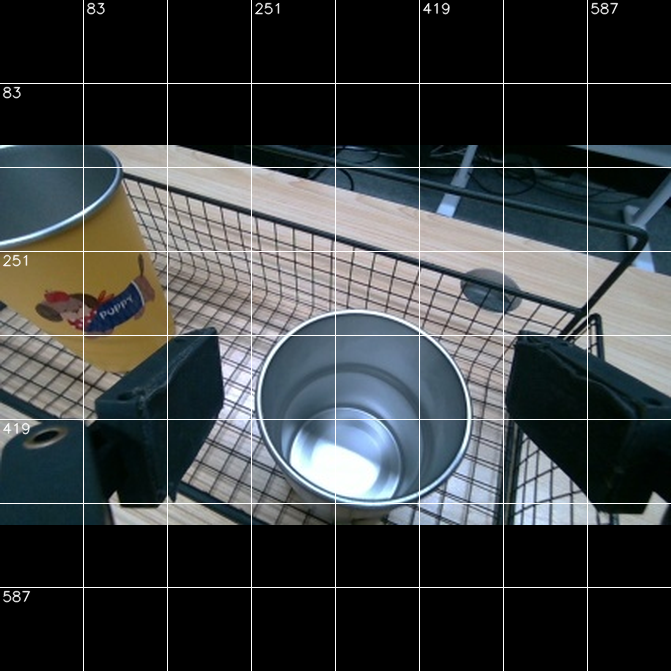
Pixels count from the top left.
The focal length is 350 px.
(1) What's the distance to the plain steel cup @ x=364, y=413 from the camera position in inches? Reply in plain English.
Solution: Roughly 7.9 inches from the viewpoint.
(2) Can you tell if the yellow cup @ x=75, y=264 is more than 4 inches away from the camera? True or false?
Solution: true
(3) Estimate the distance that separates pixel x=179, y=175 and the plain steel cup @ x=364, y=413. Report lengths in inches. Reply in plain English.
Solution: Just about 12.9 inches.
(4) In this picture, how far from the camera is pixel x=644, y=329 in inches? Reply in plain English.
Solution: Roughly 10.3 inches.
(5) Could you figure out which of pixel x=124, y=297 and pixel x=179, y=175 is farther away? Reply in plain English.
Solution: Pixel x=179, y=175 is the farther one.
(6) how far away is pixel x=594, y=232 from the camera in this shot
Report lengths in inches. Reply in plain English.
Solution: It's roughly 54.0 inches from the lens.
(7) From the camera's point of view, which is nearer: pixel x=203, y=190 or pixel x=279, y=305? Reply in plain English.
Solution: I'd say pixel x=279, y=305.
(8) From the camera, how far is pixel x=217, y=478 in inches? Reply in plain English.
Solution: Estimated at 7.3 inches.
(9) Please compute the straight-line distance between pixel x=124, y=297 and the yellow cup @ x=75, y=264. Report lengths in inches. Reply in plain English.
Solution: My estimate is 1.3 inches.
